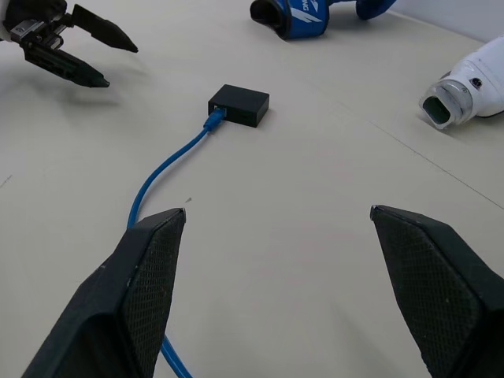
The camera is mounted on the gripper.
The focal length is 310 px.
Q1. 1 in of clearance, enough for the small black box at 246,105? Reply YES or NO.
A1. NO

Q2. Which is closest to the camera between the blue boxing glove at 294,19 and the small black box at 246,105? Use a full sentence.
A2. In the depth comparison of the blue boxing glove at 294,19 and the small black box at 246,105, the closer one is the small black box.

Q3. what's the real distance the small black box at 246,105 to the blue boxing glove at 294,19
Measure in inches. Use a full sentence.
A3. The segment joining the small black box at 246,105 and the blue boxing glove at 294,19 has a length of 9.5 in.

